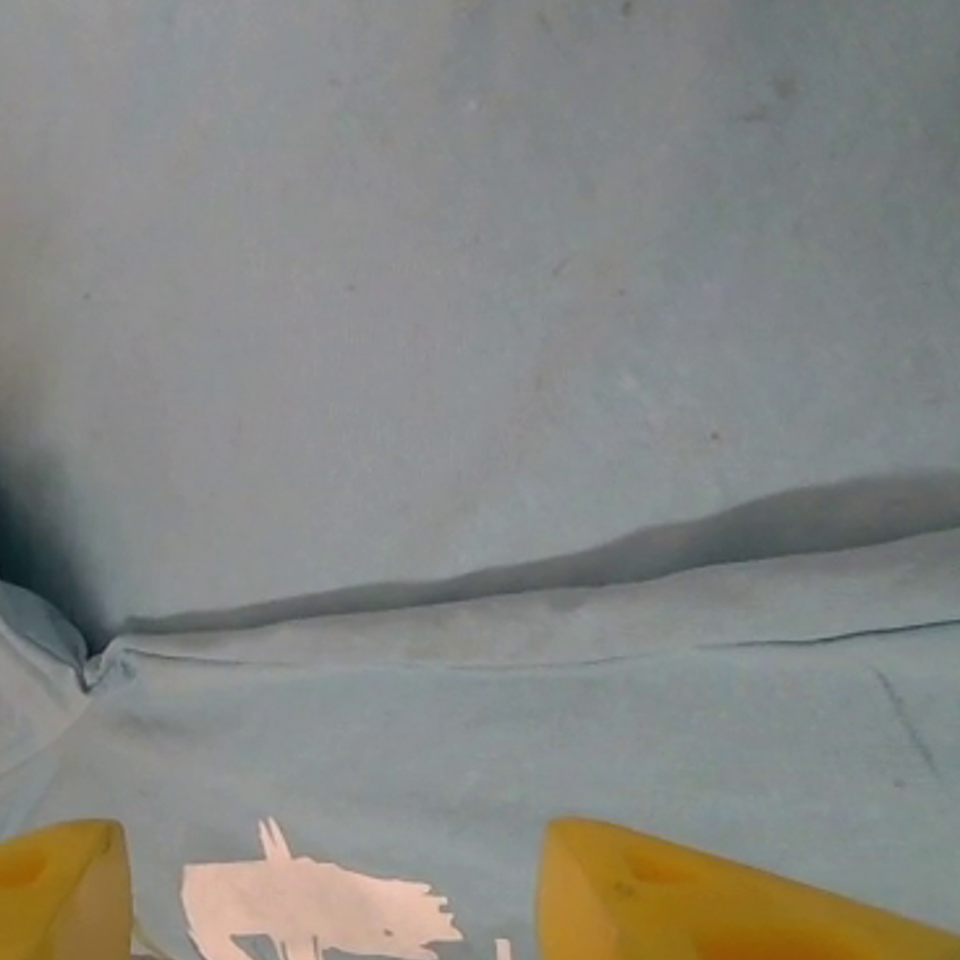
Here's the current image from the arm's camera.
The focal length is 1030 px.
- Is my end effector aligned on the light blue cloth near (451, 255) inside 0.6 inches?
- Nope
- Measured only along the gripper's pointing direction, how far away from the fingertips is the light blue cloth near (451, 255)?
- 5.5 inches
